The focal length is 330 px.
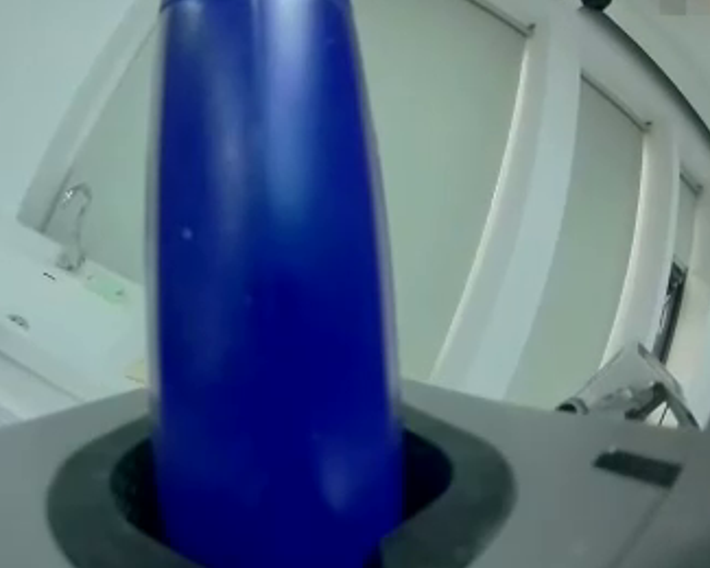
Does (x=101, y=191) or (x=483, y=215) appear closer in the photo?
(x=101, y=191)

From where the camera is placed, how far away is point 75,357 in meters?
0.50

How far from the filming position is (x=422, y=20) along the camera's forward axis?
119.6 centimetres

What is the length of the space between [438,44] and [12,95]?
1731 millimetres

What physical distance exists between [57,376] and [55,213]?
33.44 inches

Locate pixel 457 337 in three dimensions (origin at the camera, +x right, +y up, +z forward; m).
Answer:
(0.393, -0.209, 1.312)

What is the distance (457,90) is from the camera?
1.28 meters

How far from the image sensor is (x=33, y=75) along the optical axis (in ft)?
2.05

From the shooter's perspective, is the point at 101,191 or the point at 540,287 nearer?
the point at 101,191

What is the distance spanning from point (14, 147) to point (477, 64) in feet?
6.23

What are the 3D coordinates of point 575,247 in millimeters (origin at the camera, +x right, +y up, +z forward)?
(1062, 128, 1520)

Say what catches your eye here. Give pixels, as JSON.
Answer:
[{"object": "bottle", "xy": [269, 191]}]

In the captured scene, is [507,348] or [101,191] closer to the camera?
[101,191]

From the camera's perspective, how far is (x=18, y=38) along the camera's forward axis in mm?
569

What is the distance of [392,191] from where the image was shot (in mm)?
1231

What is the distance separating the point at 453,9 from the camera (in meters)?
1.24

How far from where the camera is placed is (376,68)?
3.800ft

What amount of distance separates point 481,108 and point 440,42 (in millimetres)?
345
